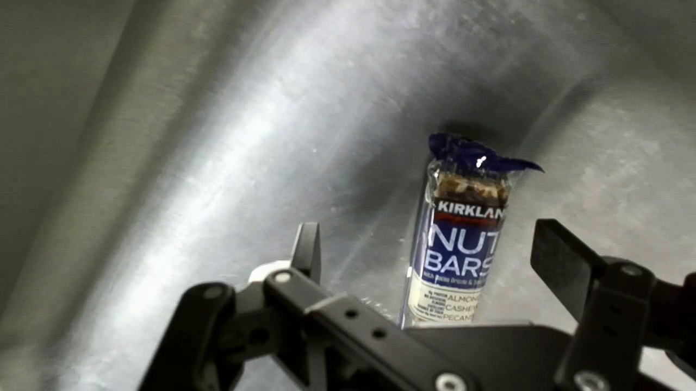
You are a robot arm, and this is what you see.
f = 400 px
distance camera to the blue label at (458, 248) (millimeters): 172
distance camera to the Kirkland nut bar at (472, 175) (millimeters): 161
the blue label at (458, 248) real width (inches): 1.2
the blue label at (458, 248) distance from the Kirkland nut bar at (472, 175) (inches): 1.3
